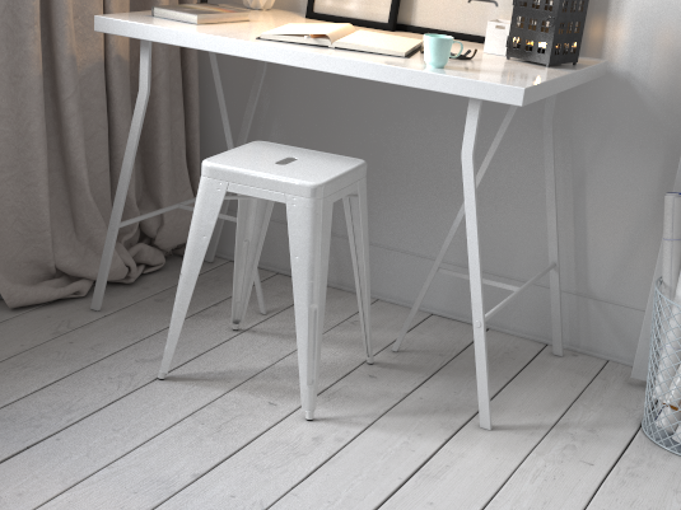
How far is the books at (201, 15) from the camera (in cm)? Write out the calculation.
Endpoints: (152, 13), (249, 13)
True size ≈ 24.5 cm
Size in pixels = 249 - 152 = 97 px
Focal length ≈ 1130 px
Depth = focal length * true size / size in pixels = 1130 * 24.5 / 97 = 285.4 cm
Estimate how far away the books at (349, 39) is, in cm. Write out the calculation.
Endpoints: (266, 31), (418, 50)
True size ≈ 36.0 cm
Size in pixels = sqrt((418 - 266)^2 + (50 - 31)^2) = 153 px
Depth = focal length * true size / size in pixels = 1130 * 36.0 / 153 = 265.9 cm
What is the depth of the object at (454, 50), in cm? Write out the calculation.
Endpoints: (424, 36), (476, 55)
True size ≈ 12.6 cm
Size in pixels = sqrt((476 - 424)^2 + (55 - 36)^2) = 55 px
Depth = focal length * true size / size in pixels = 1130 * 12.6 / 55 = 258.9 cm
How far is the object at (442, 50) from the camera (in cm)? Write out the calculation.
Endpoints: (440, 33), (440, 69)
True size ≈ 7.6 cm
Size in pixels = 69 - 33 = 36 px
Depth = focal length * true size / size in pixels = 1130 * 7.6 / 36 = 238.6 cm
